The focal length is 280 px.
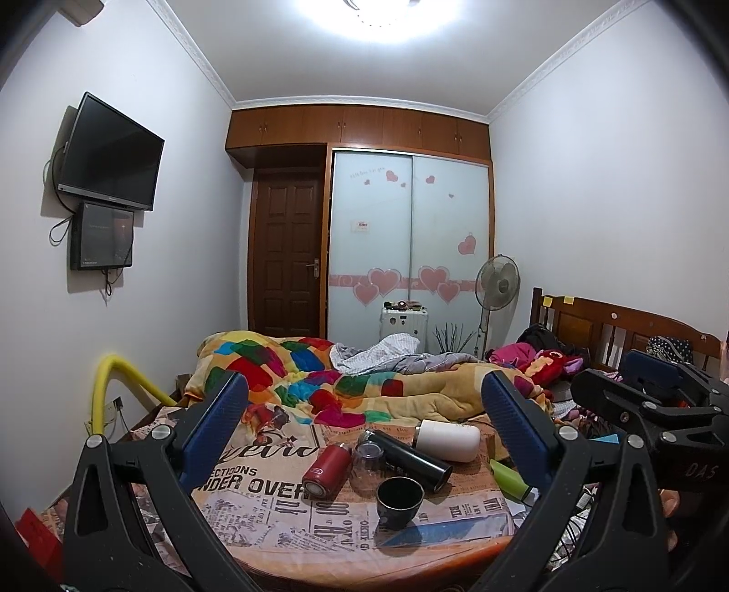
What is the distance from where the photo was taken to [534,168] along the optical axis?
167.4cm

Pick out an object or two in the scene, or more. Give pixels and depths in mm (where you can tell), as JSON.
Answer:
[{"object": "green bottle", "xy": [510, 478]}, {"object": "black flask", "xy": [410, 458], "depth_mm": 467}, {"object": "wooden headboard", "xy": [638, 328]}, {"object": "yellow rail", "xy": [100, 387]}, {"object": "dark cup", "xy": [399, 501], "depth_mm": 368}, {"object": "newspaper-print bed cover", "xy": [274, 519], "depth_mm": 347}]

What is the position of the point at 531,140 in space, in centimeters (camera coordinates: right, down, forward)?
(127.7, -117.4, 163.8)

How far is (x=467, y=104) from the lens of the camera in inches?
81.80

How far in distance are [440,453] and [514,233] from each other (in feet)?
6.861

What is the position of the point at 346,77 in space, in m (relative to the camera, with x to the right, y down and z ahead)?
(-0.156, -1.802, 1.824)

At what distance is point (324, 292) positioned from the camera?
241.5cm

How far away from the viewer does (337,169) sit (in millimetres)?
2338

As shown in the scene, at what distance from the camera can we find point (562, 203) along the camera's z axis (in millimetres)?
1409

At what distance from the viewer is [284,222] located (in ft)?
9.661

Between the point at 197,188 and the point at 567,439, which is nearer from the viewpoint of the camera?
the point at 567,439

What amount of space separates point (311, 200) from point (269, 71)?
4.959 ft

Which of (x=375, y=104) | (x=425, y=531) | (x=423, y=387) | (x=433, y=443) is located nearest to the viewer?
(x=425, y=531)

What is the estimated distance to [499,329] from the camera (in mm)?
2326

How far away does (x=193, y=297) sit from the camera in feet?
6.384

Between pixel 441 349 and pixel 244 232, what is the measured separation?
244.0 cm

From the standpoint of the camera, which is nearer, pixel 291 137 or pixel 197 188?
pixel 197 188

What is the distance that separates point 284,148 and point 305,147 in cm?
20.8
